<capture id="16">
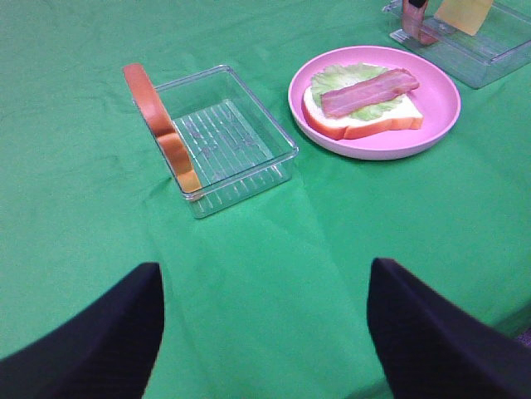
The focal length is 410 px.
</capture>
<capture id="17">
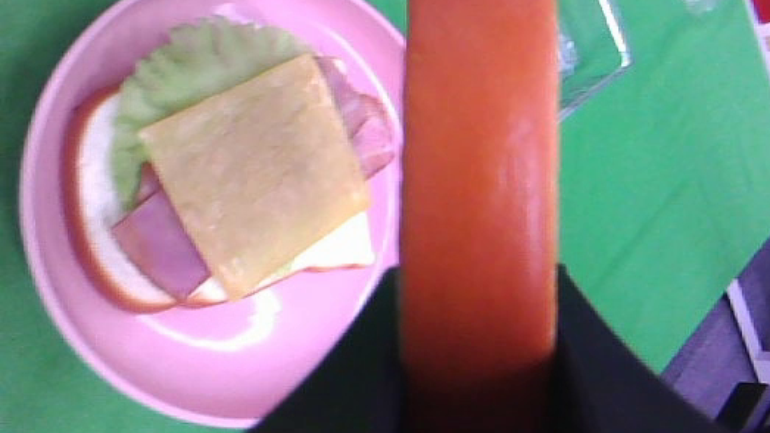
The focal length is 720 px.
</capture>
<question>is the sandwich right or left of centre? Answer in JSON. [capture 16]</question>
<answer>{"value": "right"}</answer>
